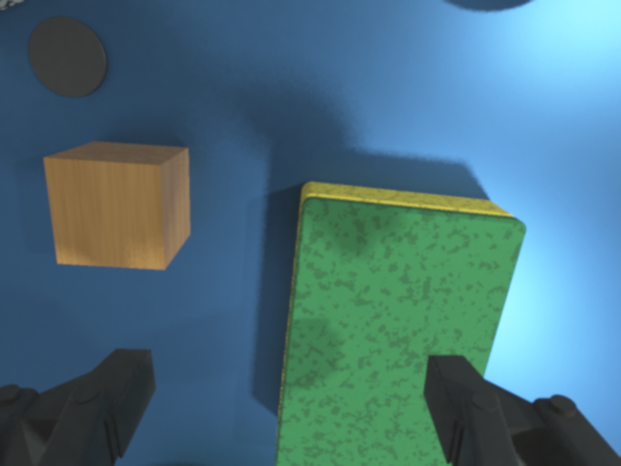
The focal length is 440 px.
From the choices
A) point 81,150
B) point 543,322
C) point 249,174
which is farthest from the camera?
point 543,322

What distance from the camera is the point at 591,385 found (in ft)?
0.606

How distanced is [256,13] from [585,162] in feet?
0.398

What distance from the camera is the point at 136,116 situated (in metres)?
0.145

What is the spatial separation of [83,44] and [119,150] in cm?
3.5

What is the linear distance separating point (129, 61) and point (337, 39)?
66 mm

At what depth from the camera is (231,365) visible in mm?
179

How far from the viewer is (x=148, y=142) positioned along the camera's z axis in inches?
5.83

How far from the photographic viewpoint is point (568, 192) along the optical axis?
156 mm

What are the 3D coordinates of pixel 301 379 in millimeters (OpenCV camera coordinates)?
(-3, 50, 150)

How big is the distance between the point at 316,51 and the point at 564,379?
0.536ft

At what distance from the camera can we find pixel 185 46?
0.138 meters

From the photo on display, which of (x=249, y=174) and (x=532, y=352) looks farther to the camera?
(x=532, y=352)

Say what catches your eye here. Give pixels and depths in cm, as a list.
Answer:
- cube (118, 204): 12.3 cm
- coin (67, 56): 13.7 cm
- sponge (385, 318): 14.3 cm

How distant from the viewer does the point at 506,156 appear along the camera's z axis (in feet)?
0.497

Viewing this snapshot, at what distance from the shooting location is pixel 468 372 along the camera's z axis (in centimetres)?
9.7

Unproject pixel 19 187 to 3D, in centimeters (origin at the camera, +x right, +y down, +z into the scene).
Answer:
(-10.1, -1.6, 15.3)

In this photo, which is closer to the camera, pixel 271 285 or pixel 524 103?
pixel 524 103
